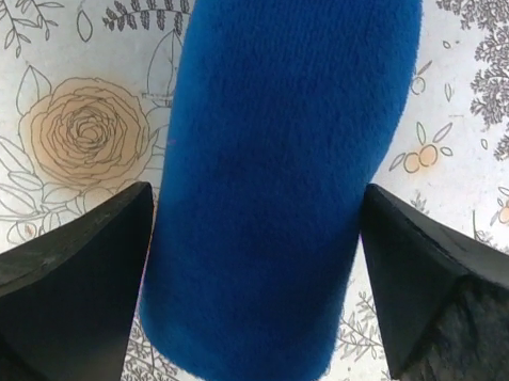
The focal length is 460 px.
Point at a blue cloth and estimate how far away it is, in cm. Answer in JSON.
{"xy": [298, 61], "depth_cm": 10.6}
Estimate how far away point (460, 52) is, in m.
0.186
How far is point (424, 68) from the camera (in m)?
0.183
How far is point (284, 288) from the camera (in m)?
0.122
